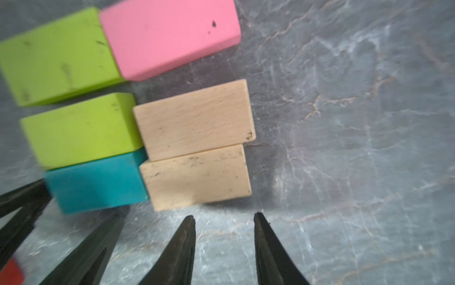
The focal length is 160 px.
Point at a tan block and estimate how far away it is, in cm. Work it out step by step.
Position in the image: (206, 176)
Edge pixels: (146, 187), (247, 169)
Apparent size = √((247 − 146)² + (187 − 169)²) = 103 px
Real size ≈ 6.0 cm
Distance = focal length × real size ÷ apparent size = 160 × 6.0 ÷ 103 = 9.3 cm
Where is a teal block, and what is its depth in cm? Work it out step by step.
Position in the image: (103, 183)
Edge pixels: (94, 160), (105, 208)
Apparent size = √((105 − 94)² + (208 − 160)²) = 49 px
Real size ≈ 2.9 cm
Distance = focal length × real size ÷ apparent size = 160 × 2.9 ÷ 49 = 9.5 cm
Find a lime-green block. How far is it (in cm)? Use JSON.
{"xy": [87, 131], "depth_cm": 8.8}
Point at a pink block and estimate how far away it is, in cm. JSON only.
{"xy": [160, 34], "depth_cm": 7.4}
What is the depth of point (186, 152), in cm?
8.8
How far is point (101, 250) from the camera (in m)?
0.100
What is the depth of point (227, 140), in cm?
8.4
